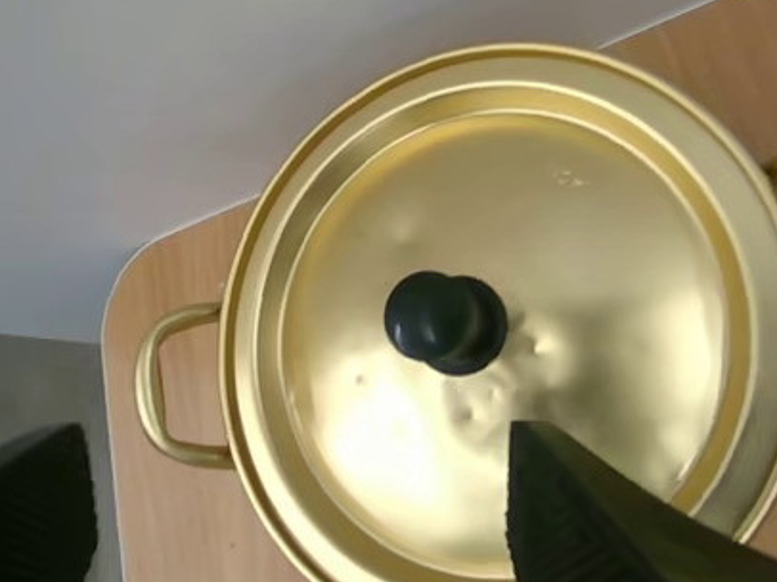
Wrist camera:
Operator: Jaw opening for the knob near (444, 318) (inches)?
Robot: It measures about 1.3 in.
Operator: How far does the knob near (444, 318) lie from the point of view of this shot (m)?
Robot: It's 0.190 m away.
